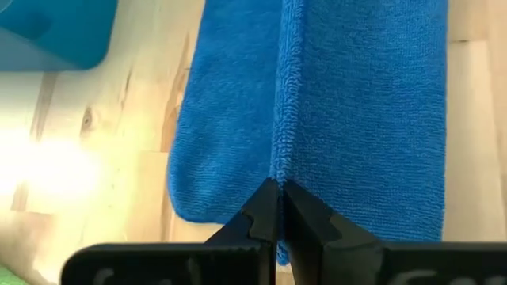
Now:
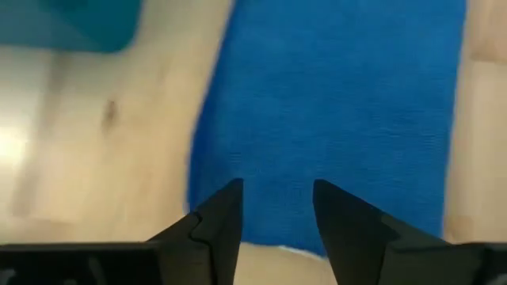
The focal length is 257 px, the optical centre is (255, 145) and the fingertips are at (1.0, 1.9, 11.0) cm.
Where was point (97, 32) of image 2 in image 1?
[70, 52]
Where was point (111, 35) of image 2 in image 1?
[84, 54]
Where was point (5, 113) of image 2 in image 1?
[6, 125]
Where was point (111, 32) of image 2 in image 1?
[82, 51]
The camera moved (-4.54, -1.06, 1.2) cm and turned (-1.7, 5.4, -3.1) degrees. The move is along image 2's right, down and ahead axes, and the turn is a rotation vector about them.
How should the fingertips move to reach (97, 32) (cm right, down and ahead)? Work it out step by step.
In image 1: (70, 52)
Lens distortion: small
Corrected for the turn = (70, 52) rotated by (1.7, -5.4, 3.1) degrees = (34, 24)
Parallax in x = 34 − 97 = -63 px
Pixels from centre = 34 − 255 = -221 px
Depth = (focal length × move right − pixels from centre × move ahead) ÷ parallax = (257 × (-4.54) − (-221) × 1.2) ÷ (-63) = (-1166.78 − (-265.2)) ÷ (-63) = -901.58 ÷ (-63) = 14.3 cm
Right of the camera ≈ -8.9 cm
Down from the camera ≈ -6.4 cm
Offset = (right, down, depth) − fingertips = (-8.9, -6.4, 14.3) − (1.0, 1.9, 11.0) = (-9.9, -8.3, 3.3) cm
If I closed now, would that point be between the fingertips? no
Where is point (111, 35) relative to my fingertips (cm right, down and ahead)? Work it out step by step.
In image 1: (84, 54)
Lens distortion: small
Corrected for the turn = (84, 54) rotated by (1.7, -5.4, 3.1) degrees = (50, 28)
Parallax in x = 50 − 111 = -61 px
Pixels from centre = 50 − 255 = -205 px
Depth = (focal length × move right − pixels from centre × move ahead) ÷ parallax = (257 × (-4.54) − (-205) × 1.2) ÷ (-61) = (-1166.78 − (-246)) ÷ (-61) = -920.78 ÷ (-61) = 15.1 cm
Right of the camera = (x − centre x) × depth ÷ focal length = (111 − 255) × 15.1 ÷ 257 = -8.5 cm
Down from the camera = (y − centre y) × depth ÷ focal length = (35 − 145) × 15.1 ÷ 257 = -6.5 cm
Offset = (right, down, depth) − fingertips = (-8.5, -6.5, 15.1) − (1.0, 1.9, 11.0) = (-9.5, -8.4, 4.1) cm
If I closed now, would that point be between the fingertips? no
